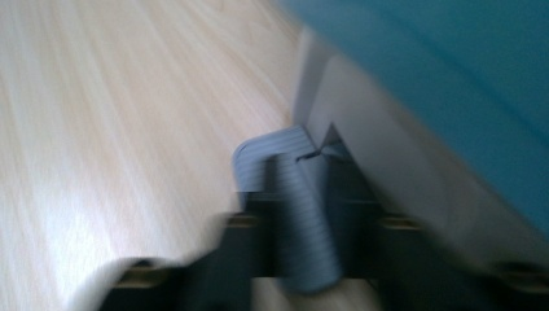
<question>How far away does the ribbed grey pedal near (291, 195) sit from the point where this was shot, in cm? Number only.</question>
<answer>9.8</answer>
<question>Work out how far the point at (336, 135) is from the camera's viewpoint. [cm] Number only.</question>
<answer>9.5</answer>
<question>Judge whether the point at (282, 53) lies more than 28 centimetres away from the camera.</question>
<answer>No</answer>
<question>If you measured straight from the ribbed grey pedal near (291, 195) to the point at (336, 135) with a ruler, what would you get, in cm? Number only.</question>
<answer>2.5</answer>
